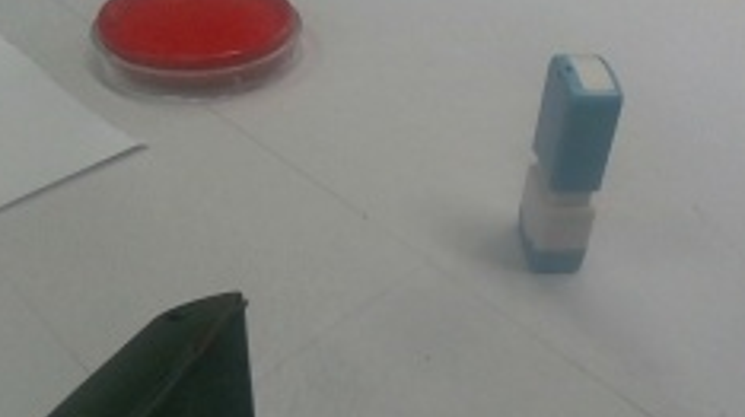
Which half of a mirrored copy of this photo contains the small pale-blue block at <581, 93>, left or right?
Left.

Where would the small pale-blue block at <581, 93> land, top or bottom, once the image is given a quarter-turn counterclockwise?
Top.

